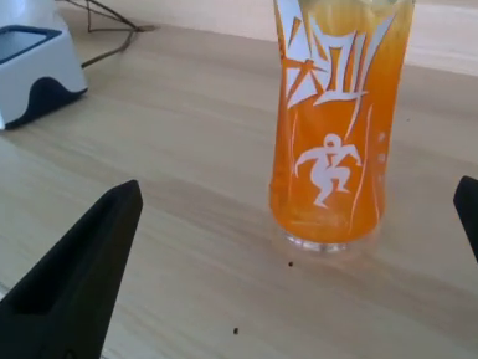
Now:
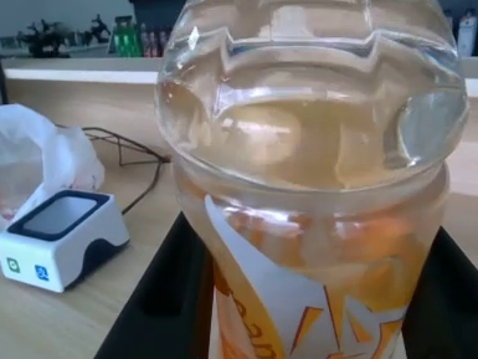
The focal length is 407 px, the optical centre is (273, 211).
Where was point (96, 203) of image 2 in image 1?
[45, 36]
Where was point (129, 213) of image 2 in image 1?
[91, 67]
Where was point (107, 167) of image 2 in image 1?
[72, 29]
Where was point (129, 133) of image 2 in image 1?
[101, 0]
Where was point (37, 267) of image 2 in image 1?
out of view
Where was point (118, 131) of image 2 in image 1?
out of view
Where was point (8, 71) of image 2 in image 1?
out of view
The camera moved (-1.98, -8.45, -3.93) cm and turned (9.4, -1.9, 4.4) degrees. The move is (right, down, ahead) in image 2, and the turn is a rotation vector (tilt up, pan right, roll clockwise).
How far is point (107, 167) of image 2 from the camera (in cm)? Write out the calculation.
Same point in image 1: (72, 29)
Lens distortion: small
Without the rotation = (72, 29) rotated by (-9.4, 1.9, -4.4) degrees = (89, 120)
Shift in y = 120 - 167 = -47 px
Pixels from centre = 120 - 211 = -91 px
Depth = (focal length * move down - pixels from centre * move ahead) / shift = (407 * (-8.45) - (-91) * (-3.93)) / (-47) = (-3439.15 - 357.63) / (-47) = -3796.78 / (-47) = 80.8 cm
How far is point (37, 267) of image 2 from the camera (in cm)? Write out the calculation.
Same point in image 1: out of view, so can't triangulate
Depth by eye ≈ 44.2 cm
